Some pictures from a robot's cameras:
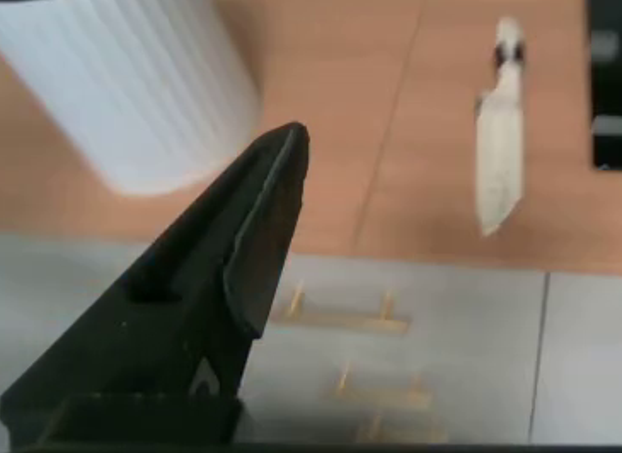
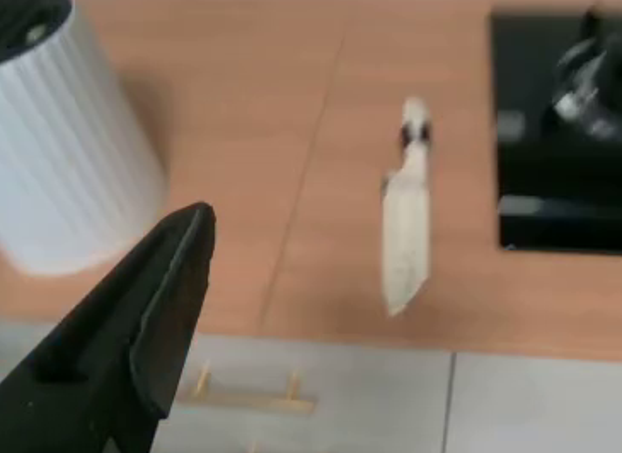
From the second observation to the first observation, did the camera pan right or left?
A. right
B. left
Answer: B
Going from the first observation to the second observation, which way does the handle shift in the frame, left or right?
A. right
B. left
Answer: B
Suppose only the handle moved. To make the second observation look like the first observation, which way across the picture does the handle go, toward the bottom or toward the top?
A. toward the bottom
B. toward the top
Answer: B
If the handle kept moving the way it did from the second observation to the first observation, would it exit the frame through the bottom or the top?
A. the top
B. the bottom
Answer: A
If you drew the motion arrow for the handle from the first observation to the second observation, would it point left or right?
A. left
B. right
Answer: A
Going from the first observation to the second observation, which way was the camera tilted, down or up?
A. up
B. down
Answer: A
